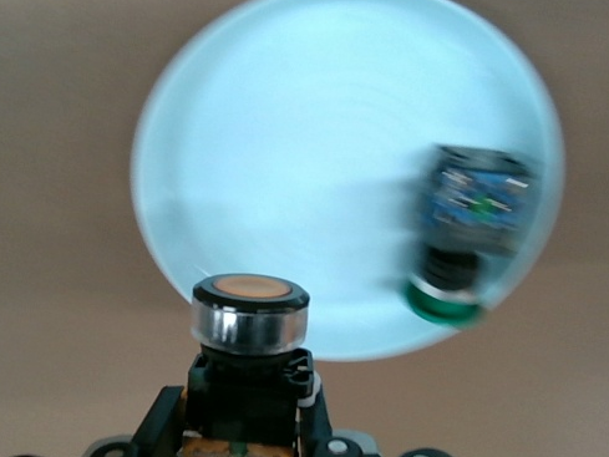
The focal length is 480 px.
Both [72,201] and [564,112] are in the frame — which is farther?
[72,201]

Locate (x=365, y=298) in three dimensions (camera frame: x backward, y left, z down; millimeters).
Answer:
(-262, -32, 37)

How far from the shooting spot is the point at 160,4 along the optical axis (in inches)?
7.53

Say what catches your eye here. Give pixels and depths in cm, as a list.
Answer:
- orange switch [249, 348]: 13.7 cm

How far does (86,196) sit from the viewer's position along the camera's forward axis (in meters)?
0.235

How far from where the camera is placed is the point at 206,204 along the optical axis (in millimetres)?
234

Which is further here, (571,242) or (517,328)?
(517,328)

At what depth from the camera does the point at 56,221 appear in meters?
0.243

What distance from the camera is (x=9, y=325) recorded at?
279mm

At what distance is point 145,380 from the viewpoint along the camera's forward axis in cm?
30.1

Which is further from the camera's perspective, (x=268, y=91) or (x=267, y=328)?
(x=268, y=91)

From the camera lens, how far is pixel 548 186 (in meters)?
0.216

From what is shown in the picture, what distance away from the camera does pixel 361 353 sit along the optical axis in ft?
0.867

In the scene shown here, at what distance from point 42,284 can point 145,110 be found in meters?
0.125

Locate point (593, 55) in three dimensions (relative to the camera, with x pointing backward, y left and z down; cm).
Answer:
(-20.3, -11.7, -7.1)

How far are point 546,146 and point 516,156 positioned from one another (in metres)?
0.014

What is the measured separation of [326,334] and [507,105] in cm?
14.5

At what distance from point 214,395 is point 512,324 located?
0.646 ft
